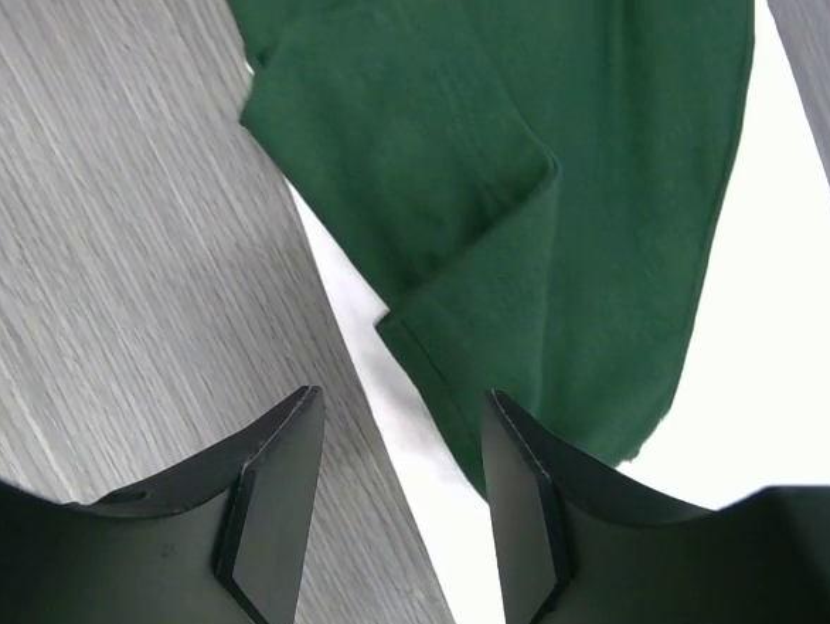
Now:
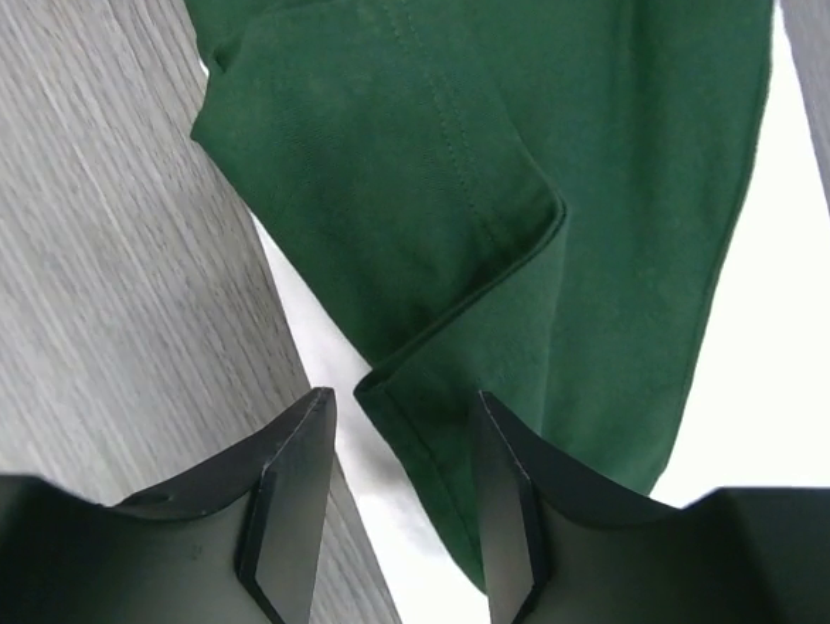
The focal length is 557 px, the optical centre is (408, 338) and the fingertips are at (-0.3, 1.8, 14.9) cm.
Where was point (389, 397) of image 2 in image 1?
[405, 329]
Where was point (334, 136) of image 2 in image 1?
[356, 117]
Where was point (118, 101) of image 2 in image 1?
[181, 99]
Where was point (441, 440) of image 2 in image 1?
[449, 363]
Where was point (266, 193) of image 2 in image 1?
[298, 164]
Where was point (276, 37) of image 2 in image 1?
[307, 37]
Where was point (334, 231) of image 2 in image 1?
[356, 194]
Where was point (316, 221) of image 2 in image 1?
[340, 186]
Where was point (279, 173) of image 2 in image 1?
[309, 147]
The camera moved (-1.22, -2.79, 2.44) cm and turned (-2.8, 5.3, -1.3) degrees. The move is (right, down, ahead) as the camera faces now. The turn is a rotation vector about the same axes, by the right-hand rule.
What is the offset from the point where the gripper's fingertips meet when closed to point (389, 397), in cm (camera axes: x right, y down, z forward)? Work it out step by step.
In image 1: (405, 329)
Lens distortion: small
Without the rotation = (405, 329) rotated by (2.8, -5.3, 1.3) degrees = (354, 301)
Disparity in y = 301 − 397 = -96 px
Pixels from centre = 301 − 338 = -37 px
Depth = (focal length × move down − pixels from centre × move ahead) ÷ disparity = (557 × (-2.79) − (-37) × 2.44) ÷ (-96) = (-1554.03 − (-90.28)) ÷ (-96) = -1463.75 ÷ (-96) = 15.2 cm
Right of the camera = (x − centre x) × depth ÷ focal length = (389 − 408) × 15.2 ÷ 557 = -0.5 cm
Down from the camera = (y − centre y) × depth ÷ focal length = (397 − 338) × 15.2 ÷ 557 = 1.6 cm
Offset = (right, down, depth) − fingertips = (-0.5, 1.6, 15.2) − (-0.3, 1.8, 14.9) = (-0.2, -0.2, 0.3) cm
Is that point where the fingertips would close? yes
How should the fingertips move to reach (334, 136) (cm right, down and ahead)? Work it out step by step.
In image 1: (356, 117)
Lens distortion: small
Without the rotation = (356, 117) rotated by (2.8, -5.3, 1.3) degrees = (307, 80)
Disparity in y = 80 − 136 = -56 px
Pixels from centre = 80 − 338 = -258 px
Depth = (focal length × move down − pixels from centre × move ahead) ÷ disparity = (557 × (-2.79) − (-258) × 2.44) ÷ (-56) = (-1554.03 − (-629.52)) ÷ (-56) = -924.51 ÷ (-56) = 16.5 cm
Right of the camera = (x − centre x) × depth ÷ focal length = (334 − 408) × 16.5 ÷ 557 = -2.2 cm
Down from the camera = (y − centre y) × depth ÷ focal length = (136 − 338) × 16.5 ÷ 557 = -6.0 cm
Offset = (right, down, depth) − fingertips = (-2.2, -6.0, 16.5) − (-0.3, 1.8, 14.9) = (-1.9, -7.8, 1.6) cm
Is that point where the fingertips would close? no
